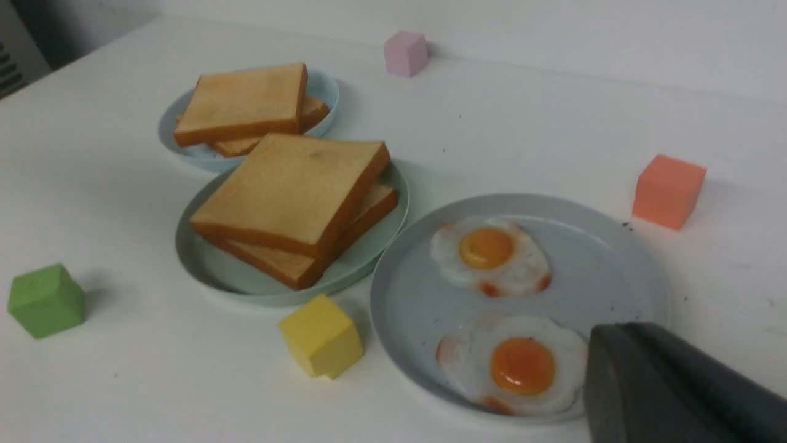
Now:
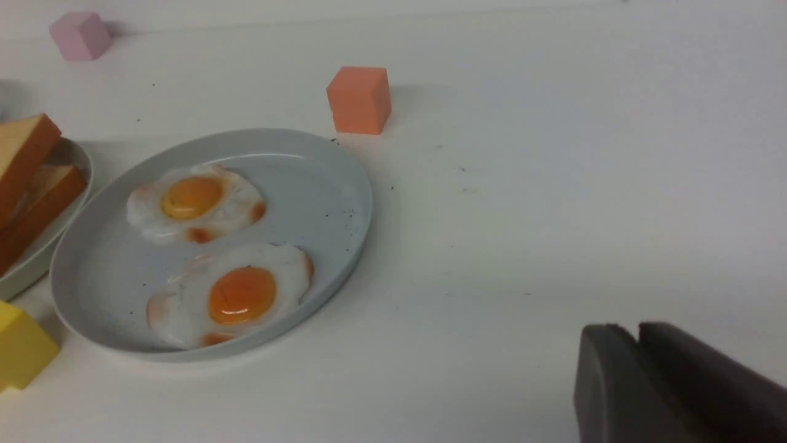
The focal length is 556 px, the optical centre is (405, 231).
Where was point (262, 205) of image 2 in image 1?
[548, 277]
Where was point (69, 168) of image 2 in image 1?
[389, 190]
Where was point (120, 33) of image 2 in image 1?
[436, 54]
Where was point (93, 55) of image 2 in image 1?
[411, 73]
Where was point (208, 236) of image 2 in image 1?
[496, 292]
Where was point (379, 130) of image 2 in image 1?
[678, 226]
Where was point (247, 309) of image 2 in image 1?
[526, 382]
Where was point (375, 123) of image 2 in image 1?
[678, 218]
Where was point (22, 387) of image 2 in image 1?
[333, 378]
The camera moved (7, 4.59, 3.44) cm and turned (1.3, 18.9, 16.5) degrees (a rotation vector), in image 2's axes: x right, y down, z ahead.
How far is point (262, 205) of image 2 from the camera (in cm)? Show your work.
Same point in image 1: (548, 277)
Lens distortion: small
Without the rotation = (548, 277) rotated by (-1.3, -18.9, -16.5) degrees = (373, 273)
Shift in x = 373 - 262 = 111 px
Pixels from centre = 373 - 405 = -32 px
Depth = (focal length × move right - pixels from centre × move ahead) / shift = (556 × 7 - (-32) × 3.44) / 111 = (3892 - (-110.08)) / 111 = 4002.08 / 111 = 36.1 cm
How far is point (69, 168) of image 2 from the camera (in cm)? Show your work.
Same point in image 1: (389, 190)
Lens distortion: small
Without the rotation = (389, 190) rotated by (-1.3, -18.9, -16.5) degrees = (189, 235)
Shift in x = 189 - 69 = 120 px
Pixels from centre = 189 - 405 = -216 px
Depth = (focal length × move right - pixels from centre × move ahead) / shift = (556 × 7 - (-216) × 3.44) / 120 = (3892 - (-743.04)) / 120 = 4635.04 / 120 = 38.6 cm
